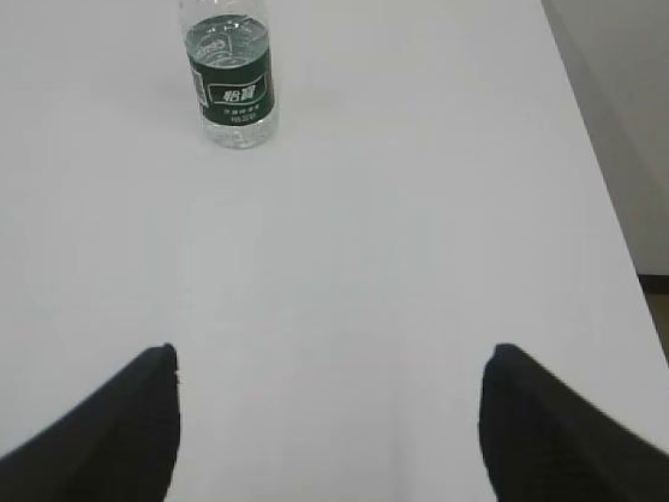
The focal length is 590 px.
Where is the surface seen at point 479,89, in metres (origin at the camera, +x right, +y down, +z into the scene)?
(0.130, -0.145, 0.527)

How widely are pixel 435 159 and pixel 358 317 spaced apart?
0.526 ft

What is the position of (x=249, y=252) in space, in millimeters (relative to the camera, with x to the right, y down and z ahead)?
(-60, 1, 415)

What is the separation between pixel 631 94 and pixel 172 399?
0.90m

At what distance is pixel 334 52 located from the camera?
1.782ft

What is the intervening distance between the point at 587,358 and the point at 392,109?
253 mm

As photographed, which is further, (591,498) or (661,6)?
(661,6)

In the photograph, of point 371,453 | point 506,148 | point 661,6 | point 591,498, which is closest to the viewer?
point 591,498

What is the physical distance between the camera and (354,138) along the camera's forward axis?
1.585 feet

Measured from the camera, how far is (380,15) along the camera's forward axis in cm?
57.9

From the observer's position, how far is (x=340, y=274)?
1.342ft

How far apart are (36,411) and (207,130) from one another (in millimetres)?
230

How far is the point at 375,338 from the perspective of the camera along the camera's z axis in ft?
1.26

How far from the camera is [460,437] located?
34.6 cm

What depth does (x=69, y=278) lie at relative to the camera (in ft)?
1.30

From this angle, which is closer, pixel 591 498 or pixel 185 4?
pixel 591 498

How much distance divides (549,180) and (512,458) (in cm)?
40.3

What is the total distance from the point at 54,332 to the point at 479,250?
291mm

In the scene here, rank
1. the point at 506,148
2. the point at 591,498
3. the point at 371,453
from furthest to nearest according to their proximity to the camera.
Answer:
the point at 506,148 → the point at 371,453 → the point at 591,498

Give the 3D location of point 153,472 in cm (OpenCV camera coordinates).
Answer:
(-3.2, 3.9, 10.4)

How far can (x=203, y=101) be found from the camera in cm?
42.5

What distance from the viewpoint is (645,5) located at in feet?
2.38
